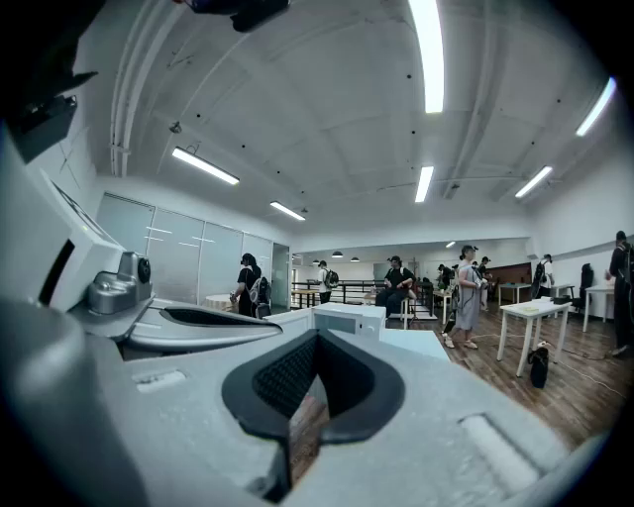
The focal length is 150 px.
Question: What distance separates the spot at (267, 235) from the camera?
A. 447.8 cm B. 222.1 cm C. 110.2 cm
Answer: A. 447.8 cm

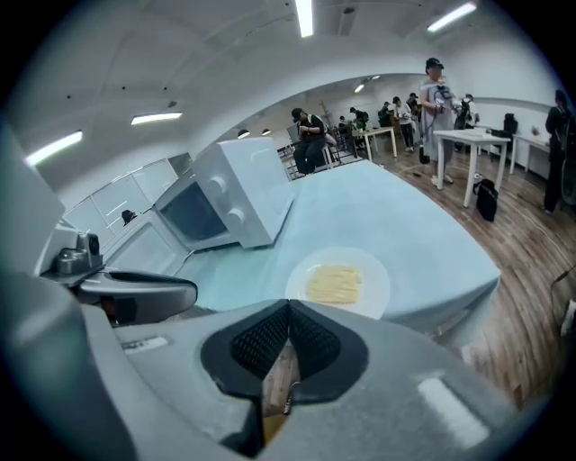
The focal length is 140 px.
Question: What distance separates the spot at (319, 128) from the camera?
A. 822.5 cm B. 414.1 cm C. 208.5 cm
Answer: C. 208.5 cm

